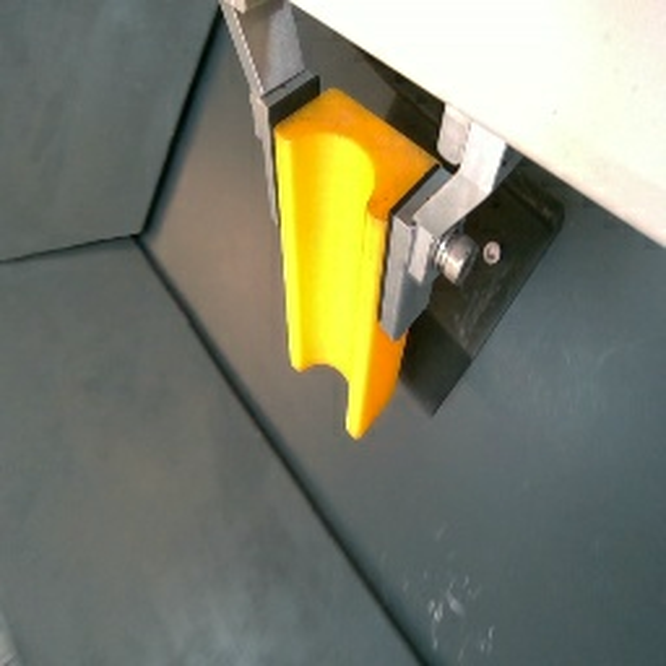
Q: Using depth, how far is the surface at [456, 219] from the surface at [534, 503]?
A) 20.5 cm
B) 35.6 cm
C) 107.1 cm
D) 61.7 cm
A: A
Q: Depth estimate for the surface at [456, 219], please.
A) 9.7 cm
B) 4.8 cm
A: A
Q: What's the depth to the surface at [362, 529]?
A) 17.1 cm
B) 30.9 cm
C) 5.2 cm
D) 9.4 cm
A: B
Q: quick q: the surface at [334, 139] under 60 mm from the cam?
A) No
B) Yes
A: A
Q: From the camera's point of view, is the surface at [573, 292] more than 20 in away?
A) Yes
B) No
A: B
